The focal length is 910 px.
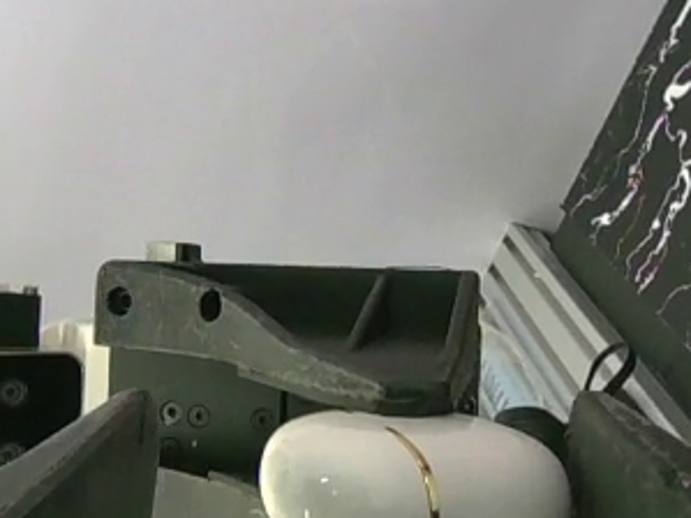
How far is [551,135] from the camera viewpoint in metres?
0.734

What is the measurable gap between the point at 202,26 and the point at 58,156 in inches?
5.59

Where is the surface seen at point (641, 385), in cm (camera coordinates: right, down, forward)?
(19.0, 8.1, 57.4)

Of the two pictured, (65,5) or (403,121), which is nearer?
(65,5)

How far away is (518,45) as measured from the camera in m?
0.691

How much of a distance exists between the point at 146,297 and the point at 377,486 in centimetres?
11.8

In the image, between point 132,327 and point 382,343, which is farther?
point 132,327

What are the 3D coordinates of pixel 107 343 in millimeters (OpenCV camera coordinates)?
(-63, 22, 239)

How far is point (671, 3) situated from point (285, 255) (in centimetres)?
34.9

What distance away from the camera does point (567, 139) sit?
2.391 ft

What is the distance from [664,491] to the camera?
98 mm

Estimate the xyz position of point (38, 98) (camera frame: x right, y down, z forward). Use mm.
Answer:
(-216, -112, 643)

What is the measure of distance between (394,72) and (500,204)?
0.154 meters

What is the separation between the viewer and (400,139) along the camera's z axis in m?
0.713

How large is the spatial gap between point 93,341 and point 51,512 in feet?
0.472

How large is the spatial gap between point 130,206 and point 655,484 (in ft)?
2.077

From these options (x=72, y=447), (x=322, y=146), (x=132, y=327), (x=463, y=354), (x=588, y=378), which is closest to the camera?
(x=72, y=447)

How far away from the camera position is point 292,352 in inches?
7.26

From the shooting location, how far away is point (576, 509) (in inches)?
5.60

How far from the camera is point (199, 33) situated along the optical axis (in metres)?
0.643

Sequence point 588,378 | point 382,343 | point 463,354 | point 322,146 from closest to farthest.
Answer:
1. point 463,354
2. point 382,343
3. point 588,378
4. point 322,146

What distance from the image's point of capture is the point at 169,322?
22.6 centimetres

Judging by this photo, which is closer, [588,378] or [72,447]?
[72,447]
